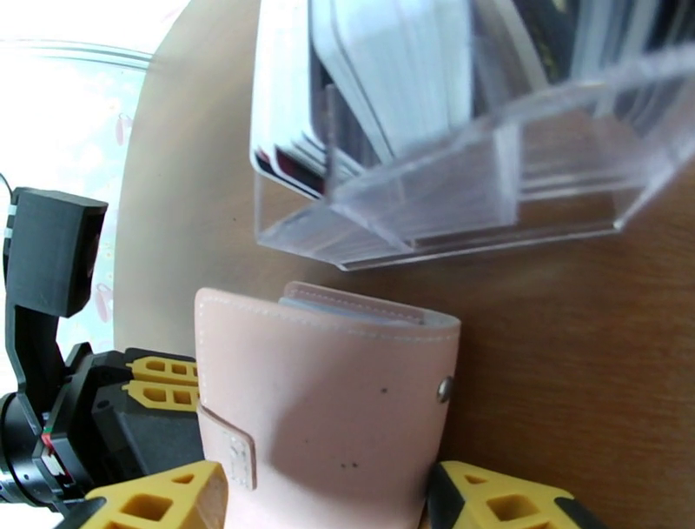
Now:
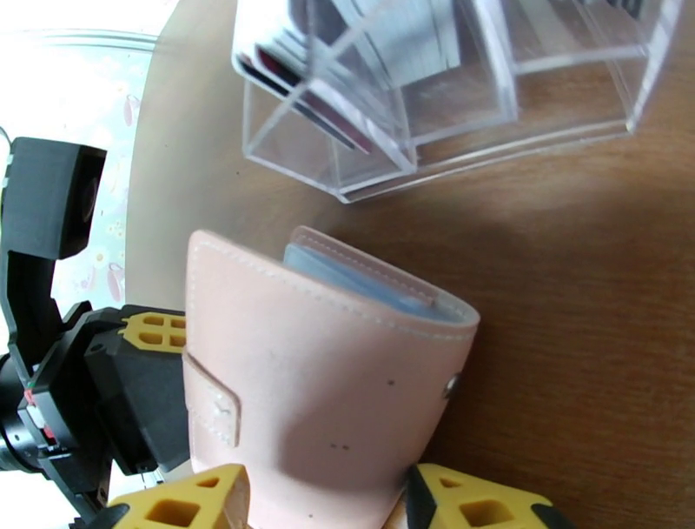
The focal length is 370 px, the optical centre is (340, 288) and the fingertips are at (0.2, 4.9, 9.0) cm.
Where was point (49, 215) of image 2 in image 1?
[55, 274]
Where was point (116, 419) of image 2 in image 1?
[123, 470]
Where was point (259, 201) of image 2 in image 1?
[256, 251]
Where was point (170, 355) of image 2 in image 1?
[177, 413]
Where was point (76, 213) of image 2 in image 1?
[81, 270]
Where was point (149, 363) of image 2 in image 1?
[157, 421]
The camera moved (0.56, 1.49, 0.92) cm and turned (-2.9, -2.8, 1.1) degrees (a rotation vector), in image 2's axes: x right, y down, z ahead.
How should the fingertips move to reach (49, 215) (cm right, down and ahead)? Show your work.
In image 1: (55, 274)
Lens distortion: too large to triangulate
Estimated depth ≈ 8.8 cm
Right of the camera ≈ -9.6 cm
Down from the camera ≈ -2.4 cm
From the fingertips = (right, down, depth) - fingertips = (-9.6, -2.4, 8.8) - (0.2, 4.9, 9.0) = (-9.8, -7.3, -0.2) cm
Between the fingers? no
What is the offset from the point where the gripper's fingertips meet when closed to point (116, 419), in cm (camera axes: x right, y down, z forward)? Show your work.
In image 1: (123, 470)
Lens distortion: too large to triangulate
Estimated depth ≈ 11.7 cm
Right of the camera ≈ -8.8 cm
Down from the camera ≈ 5.2 cm
From the fingertips = (right, down, depth) - fingertips = (-8.8, 5.2, 11.7) - (0.2, 4.9, 9.0) = (-9.0, 0.3, 2.7) cm
Between the fingers? no
